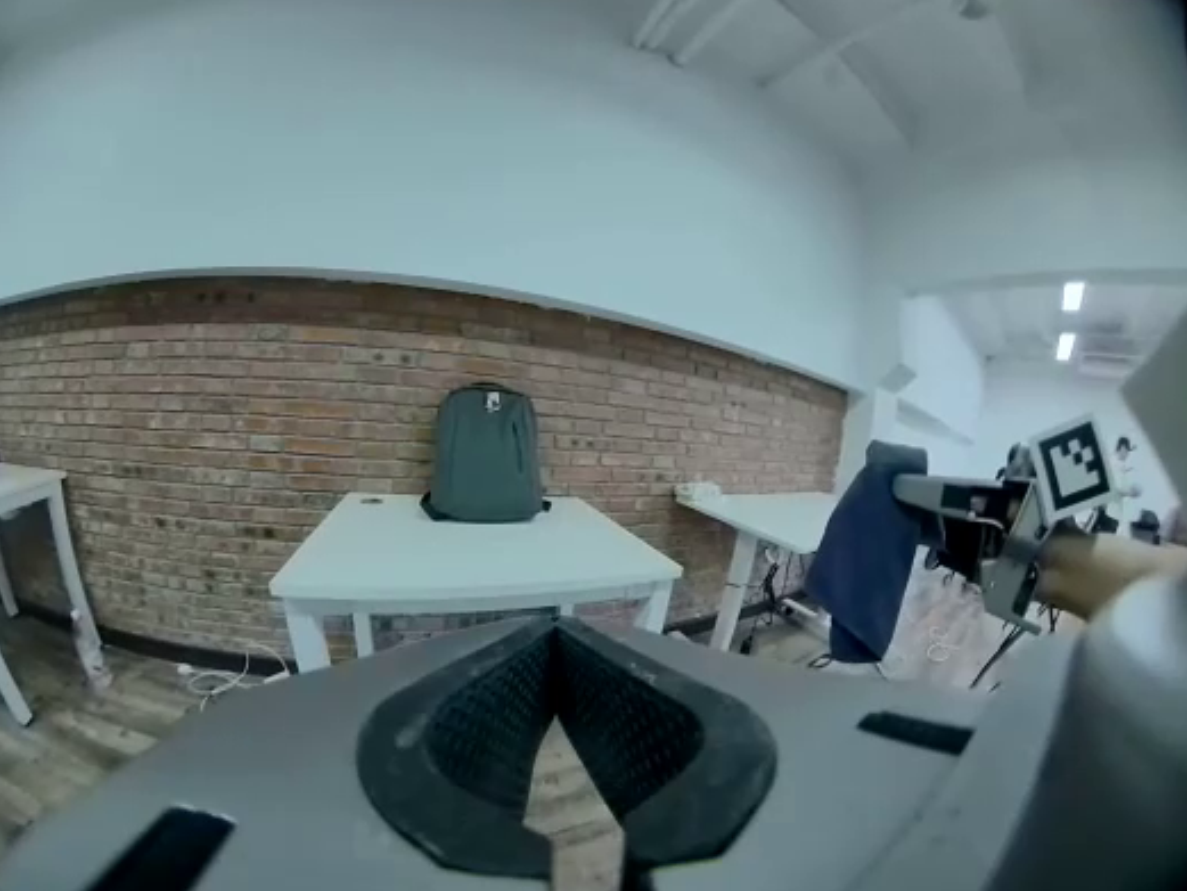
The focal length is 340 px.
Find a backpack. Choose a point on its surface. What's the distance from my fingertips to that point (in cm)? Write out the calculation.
Where the fingertips would meet: at (570, 610), depth ≈ 11.0 cm
Backpack: at (486, 452), depth ≈ 90.3 cm
Ahead = object depth − fingertip depth = 90.3 − 11.0 = 79.3 cm
Right of the fingertips ≈ -17.0 cm
Down from the fingertips ≈ -5.7 cm
Straight-line distance = √(ahead² + right² + down²) = √(79.3² + (-17.0)² + (-5.7)²) = 81.3 cm
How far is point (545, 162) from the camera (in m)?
0.914
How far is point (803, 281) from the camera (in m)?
1.349
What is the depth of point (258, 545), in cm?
94.1
